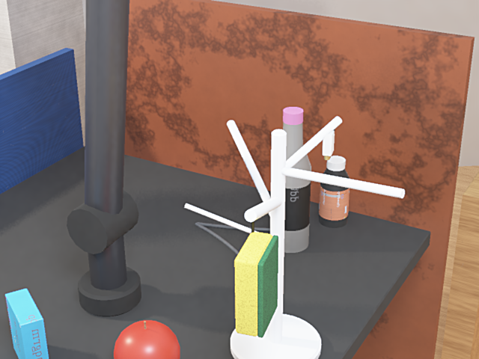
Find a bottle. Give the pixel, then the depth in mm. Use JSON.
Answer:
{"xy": [334, 196], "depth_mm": 1341}

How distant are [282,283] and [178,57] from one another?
2.179 feet

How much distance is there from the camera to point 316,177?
934mm

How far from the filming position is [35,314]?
1.01m

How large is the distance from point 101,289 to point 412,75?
60.8cm

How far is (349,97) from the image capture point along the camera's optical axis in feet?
4.64

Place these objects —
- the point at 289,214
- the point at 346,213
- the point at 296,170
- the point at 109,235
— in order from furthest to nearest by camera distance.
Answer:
the point at 346,213, the point at 289,214, the point at 109,235, the point at 296,170

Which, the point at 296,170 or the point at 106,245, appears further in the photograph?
the point at 106,245

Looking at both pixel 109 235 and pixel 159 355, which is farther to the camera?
pixel 109 235

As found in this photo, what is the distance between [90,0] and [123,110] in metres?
0.15

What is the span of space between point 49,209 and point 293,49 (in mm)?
511

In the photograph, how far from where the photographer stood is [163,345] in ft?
3.25

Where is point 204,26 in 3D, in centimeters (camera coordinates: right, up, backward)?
(-6.4, 28.2, -150.5)

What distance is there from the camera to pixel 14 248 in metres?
1.32

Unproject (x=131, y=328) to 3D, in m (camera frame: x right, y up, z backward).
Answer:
(-0.133, -0.184, -1.008)

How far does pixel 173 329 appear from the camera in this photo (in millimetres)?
1124

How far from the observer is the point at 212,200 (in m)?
1.46

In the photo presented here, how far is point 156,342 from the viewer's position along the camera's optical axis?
989 millimetres
